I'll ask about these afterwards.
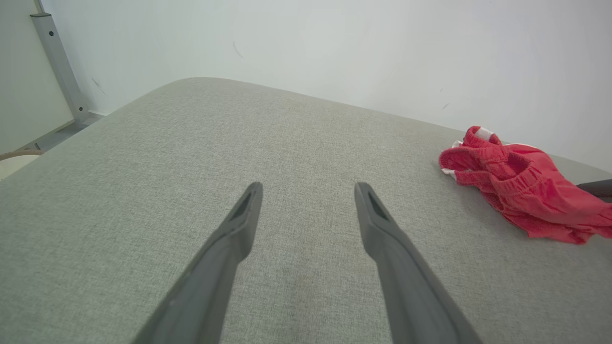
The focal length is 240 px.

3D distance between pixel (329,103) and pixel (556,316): 38.3 centimetres
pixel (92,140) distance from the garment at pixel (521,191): 46.4 centimetres
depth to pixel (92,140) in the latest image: 26.2 centimetres
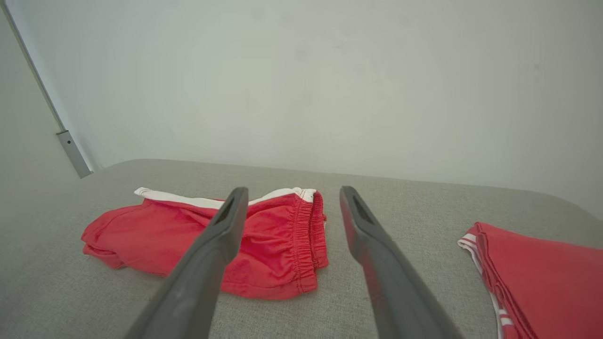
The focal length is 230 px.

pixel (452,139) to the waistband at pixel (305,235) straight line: 46.2 centimetres
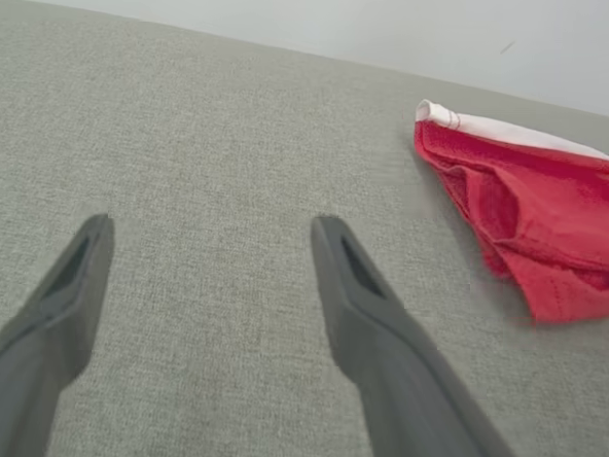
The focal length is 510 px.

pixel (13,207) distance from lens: 20.7 centimetres
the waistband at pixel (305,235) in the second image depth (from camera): 24.6 centimetres
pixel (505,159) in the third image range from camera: 28.9 centimetres
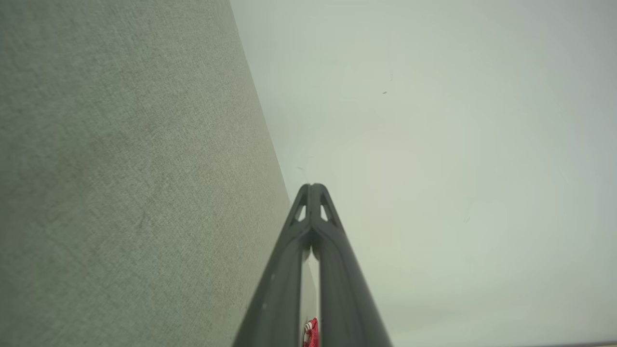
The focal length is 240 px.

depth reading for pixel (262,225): 29.4 centimetres
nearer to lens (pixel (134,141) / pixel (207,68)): pixel (134,141)
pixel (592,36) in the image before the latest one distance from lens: 62.9 centimetres
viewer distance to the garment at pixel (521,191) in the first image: 22.1 centimetres
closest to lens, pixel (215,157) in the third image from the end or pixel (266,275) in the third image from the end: pixel (266,275) in the third image from the end
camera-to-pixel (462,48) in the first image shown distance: 52.3 centimetres
